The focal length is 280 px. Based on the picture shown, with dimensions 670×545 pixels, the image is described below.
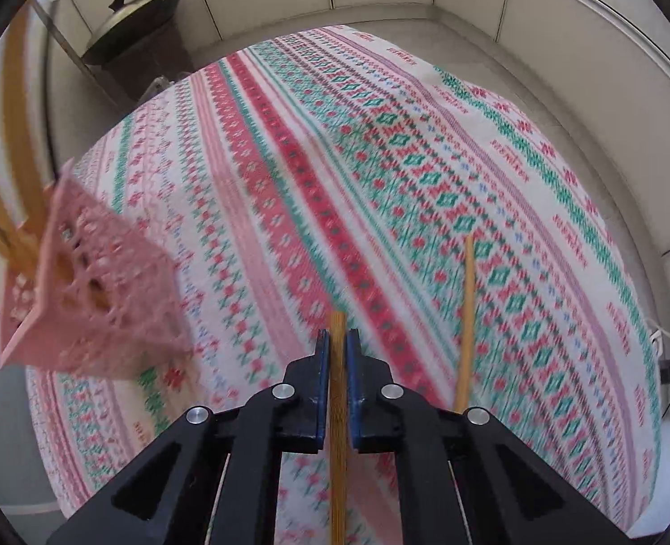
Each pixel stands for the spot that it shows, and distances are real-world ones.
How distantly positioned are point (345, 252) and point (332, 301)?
0.03 meters

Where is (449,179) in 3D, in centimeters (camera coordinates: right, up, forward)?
(7.3, 6.0, 16.0)

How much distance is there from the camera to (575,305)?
12.3 cm

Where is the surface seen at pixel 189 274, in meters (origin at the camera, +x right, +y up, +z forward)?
(-0.094, -0.001, 0.162)

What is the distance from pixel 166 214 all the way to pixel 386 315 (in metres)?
0.17

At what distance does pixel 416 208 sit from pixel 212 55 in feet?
3.55

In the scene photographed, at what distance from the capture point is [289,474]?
0.384 ft

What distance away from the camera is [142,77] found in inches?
19.28

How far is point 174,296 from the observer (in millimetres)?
154

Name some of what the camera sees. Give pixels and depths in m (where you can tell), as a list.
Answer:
- pink lattice basket (93, 292)
- cloth (385, 179): 0.165 m
- chopstick (338, 449): 0.111 m

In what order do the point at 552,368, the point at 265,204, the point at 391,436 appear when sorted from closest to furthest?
1. the point at 391,436
2. the point at 552,368
3. the point at 265,204

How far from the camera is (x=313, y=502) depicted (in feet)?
0.36

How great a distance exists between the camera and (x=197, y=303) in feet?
0.51

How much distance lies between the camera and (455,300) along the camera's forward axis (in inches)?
5.36

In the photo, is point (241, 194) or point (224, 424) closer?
point (224, 424)

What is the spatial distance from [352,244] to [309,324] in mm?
50

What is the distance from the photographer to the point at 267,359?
0.456 feet

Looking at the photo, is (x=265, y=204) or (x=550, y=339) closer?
(x=550, y=339)
